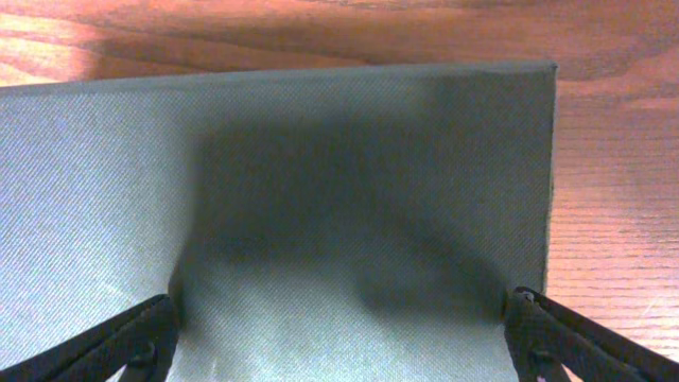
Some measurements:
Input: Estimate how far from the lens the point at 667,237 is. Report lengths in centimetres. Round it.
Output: Somewhere near 17 cm.
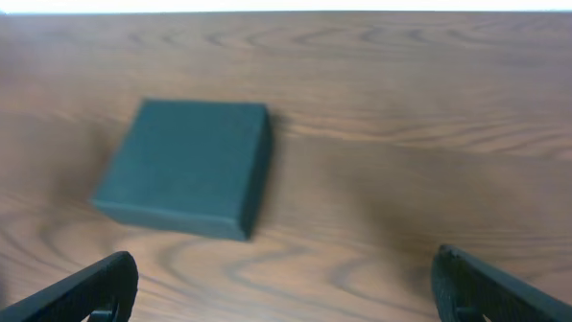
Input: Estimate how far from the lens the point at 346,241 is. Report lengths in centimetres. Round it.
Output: Somewhere near 42 cm.
